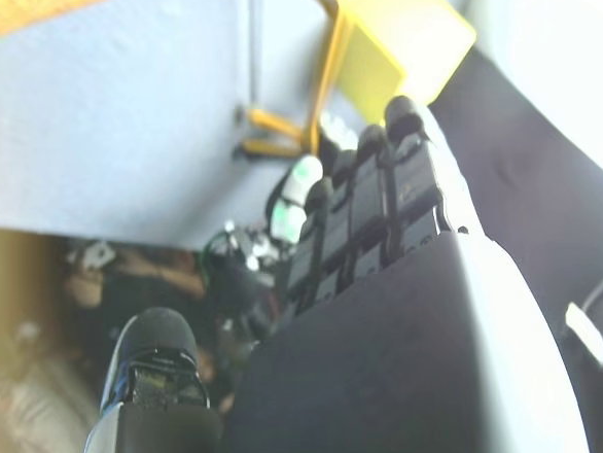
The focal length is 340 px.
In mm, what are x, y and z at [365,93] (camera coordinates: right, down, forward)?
(71, -146, 375)

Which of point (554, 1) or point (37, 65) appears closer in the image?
point (37, 65)

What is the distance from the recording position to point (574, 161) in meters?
0.513

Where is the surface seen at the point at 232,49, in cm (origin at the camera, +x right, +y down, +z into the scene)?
(-6.0, -15.3, 30.5)

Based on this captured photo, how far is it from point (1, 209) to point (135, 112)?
0.133 m

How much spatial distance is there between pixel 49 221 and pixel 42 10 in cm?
29.2

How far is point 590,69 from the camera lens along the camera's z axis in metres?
0.424

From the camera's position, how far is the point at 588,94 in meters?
0.446

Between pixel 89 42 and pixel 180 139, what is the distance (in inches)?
5.59

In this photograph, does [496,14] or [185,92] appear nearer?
[185,92]

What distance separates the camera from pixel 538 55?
0.468 m

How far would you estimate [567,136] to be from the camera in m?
0.513

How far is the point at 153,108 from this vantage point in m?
0.305

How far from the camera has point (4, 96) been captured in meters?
0.218

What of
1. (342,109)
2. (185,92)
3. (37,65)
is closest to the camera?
(37,65)

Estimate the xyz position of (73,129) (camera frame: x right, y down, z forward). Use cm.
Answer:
(-17.3, -7.4, 27.2)

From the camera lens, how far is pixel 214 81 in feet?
1.063

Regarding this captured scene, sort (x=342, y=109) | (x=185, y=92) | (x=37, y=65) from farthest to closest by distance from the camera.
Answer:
(x=342, y=109) > (x=185, y=92) > (x=37, y=65)

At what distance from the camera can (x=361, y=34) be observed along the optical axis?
329 millimetres

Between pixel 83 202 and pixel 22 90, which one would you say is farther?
pixel 83 202

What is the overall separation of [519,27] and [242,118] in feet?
1.349

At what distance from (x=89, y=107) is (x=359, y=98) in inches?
10.34

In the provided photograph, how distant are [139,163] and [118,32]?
0.471ft
